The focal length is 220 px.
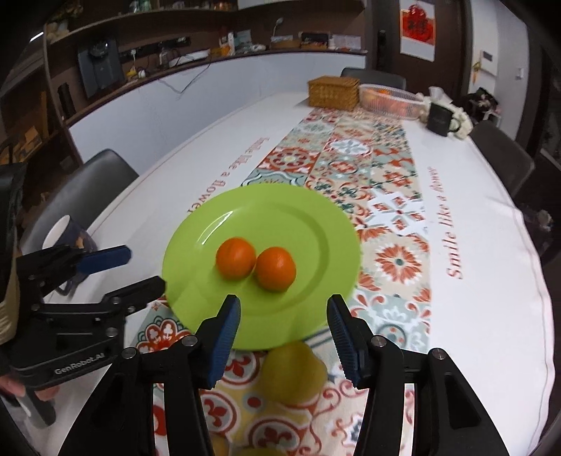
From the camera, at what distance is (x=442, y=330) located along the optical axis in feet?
0.540

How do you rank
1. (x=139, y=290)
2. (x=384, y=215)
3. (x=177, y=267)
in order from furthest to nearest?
(x=384, y=215) → (x=177, y=267) → (x=139, y=290)

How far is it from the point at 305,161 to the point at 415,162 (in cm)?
23.7

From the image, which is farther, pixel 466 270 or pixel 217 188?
pixel 217 188

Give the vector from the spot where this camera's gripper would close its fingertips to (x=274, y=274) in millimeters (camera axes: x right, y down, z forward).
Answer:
(-9, -8, 57)

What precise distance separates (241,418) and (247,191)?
0.270 metres

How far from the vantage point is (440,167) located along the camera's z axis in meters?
0.362

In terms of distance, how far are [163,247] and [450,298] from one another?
36.8 centimetres

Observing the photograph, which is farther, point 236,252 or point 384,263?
point 384,263

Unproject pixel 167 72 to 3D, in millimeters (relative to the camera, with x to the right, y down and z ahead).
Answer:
(-600, -877, 737)

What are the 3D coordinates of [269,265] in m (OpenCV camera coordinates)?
(-0.012, 0.021, 0.188)

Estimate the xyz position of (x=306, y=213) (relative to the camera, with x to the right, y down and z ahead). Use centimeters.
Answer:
(2.8, -3.4, 26.5)

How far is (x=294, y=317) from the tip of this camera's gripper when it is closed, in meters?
0.058

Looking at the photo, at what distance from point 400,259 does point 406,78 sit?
2.162m

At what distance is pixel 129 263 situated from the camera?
0.252 m

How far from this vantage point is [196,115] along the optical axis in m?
1.054

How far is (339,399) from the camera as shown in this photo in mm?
141

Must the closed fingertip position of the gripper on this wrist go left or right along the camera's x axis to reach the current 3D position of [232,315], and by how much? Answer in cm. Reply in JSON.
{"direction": "left", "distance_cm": 2.7}

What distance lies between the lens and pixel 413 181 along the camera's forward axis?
0.326m

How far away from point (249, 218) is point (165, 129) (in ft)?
3.330

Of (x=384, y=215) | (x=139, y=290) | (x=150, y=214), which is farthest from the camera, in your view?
(x=150, y=214)

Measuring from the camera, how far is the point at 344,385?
0.488 feet

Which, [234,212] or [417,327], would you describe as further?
[234,212]

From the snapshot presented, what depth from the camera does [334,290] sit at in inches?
7.50

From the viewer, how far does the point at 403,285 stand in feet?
0.671

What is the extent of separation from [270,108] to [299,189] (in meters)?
0.544

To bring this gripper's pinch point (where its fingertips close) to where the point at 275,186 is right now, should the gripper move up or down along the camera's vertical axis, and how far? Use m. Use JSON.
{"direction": "up", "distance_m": 0.113}
